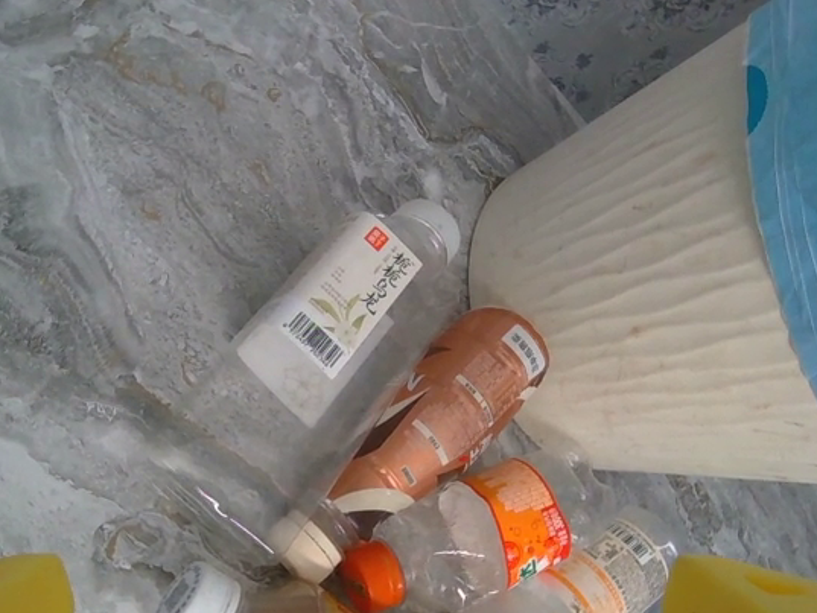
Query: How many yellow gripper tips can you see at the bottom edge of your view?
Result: Two
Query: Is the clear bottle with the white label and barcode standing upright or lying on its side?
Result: Lying on its side
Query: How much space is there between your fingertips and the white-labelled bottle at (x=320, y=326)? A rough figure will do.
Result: 165 mm
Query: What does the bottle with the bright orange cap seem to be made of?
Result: Clear plastic
